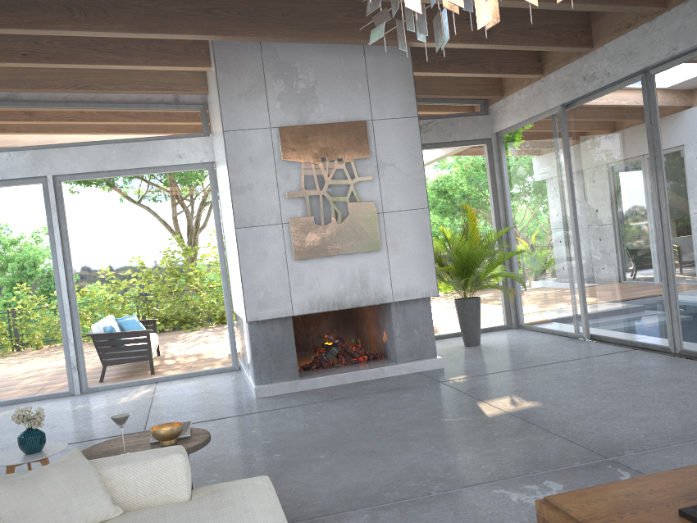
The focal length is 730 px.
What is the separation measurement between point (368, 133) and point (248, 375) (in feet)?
9.71

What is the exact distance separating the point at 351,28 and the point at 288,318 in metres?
2.93

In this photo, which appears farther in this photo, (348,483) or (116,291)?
(116,291)

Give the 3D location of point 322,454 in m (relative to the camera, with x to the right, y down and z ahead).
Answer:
(-0.18, 1.32, 4.98)

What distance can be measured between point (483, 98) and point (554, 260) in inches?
94.5

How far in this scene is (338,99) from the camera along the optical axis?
24.6ft

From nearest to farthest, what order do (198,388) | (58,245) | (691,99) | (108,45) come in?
(691,99)
(108,45)
(198,388)
(58,245)

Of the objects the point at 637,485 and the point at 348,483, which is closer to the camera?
the point at 637,485

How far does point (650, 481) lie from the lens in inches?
109

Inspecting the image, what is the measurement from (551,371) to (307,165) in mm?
3136

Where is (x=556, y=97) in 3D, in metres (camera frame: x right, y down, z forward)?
(2.39, -1.88, 8.34)

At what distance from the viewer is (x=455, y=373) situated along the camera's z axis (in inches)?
289

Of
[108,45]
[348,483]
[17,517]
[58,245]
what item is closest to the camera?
[17,517]

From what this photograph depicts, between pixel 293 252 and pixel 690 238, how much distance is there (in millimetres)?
3752

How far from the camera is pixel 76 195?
8.98m

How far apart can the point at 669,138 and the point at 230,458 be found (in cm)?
485

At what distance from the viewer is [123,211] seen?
29.9ft

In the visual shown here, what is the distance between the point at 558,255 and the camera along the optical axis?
8.83 m

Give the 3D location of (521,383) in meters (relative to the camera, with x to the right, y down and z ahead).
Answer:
(1.56, 1.09, 6.49)

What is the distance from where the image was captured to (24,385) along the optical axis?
8.83 meters

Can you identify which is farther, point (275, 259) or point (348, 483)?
point (275, 259)

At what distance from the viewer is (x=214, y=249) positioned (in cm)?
933

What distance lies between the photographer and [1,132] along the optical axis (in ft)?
28.9
